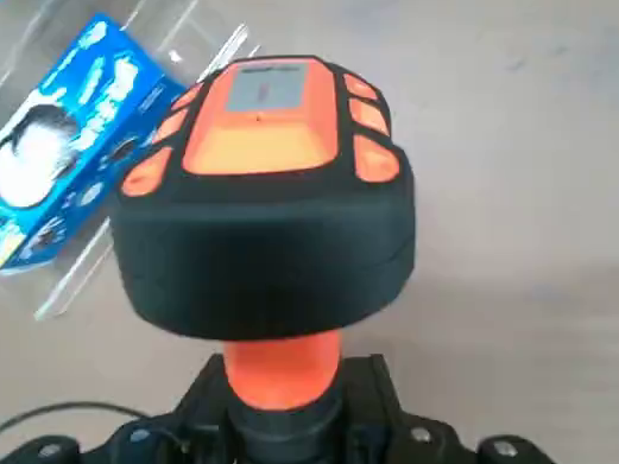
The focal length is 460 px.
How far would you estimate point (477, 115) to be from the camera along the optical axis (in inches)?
13.90

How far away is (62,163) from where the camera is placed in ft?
0.989

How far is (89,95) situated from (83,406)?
27.3cm

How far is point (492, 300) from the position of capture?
36.4 centimetres

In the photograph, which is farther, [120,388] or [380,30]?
[120,388]

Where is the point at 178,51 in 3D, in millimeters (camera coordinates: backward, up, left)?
(-373, 146, 105)

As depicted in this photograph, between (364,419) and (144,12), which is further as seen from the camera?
(144,12)

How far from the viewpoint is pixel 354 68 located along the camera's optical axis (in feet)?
1.181

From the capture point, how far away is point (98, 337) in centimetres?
40.3

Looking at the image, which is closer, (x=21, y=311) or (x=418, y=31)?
(x=418, y=31)

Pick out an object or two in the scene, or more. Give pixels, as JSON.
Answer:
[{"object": "barcode scanner", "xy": [265, 227]}]

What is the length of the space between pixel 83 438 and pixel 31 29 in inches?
13.26

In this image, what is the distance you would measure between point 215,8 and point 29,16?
130 millimetres

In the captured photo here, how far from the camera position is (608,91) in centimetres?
34.1

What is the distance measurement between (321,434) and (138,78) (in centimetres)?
26.0

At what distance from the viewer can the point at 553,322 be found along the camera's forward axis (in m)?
0.361

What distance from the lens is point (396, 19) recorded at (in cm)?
35.3

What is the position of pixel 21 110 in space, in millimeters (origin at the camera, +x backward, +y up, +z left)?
(-304, 79, 187)
